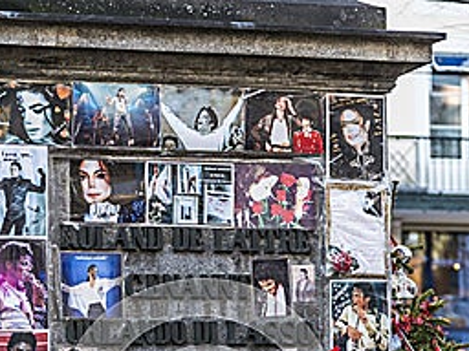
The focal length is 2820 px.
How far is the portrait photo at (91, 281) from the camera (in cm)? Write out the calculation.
Endpoints: (91, 253), (91, 319)
Actual span ≈ 28.8 cm
Apparent span = 319 − 253 = 66 px
Depth = focal length × actual span / apparent span = 2820 × 28.8 / 66 = 1230.5 cm
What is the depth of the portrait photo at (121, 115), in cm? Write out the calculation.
Endpoints: (72, 115), (159, 115)
Actual span ≈ 37.7 cm
Apparent span = 159 − 72 = 87 px
Depth = focal length × actual span / apparent span = 2820 × 37.7 / 87 = 1222.0 cm
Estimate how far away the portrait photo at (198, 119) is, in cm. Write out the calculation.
Endpoints: (160, 118), (244, 118)
Actual span ≈ 36.7 cm
Apparent span = 244 − 160 = 84 px
Depth = focal length × actual span / apparent span = 2820 × 36.7 / 84 = 1232.1 cm
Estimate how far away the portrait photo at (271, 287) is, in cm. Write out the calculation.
Endpoints: (270, 259), (272, 317)
Actual span ≈ 25.9 cm
Apparent span = √((272 − 270)² + (317 − 259)²) = 58 px
Depth = focal length × actual span / apparent span = 2820 × 25.9 / 58 = 1259.3 cm
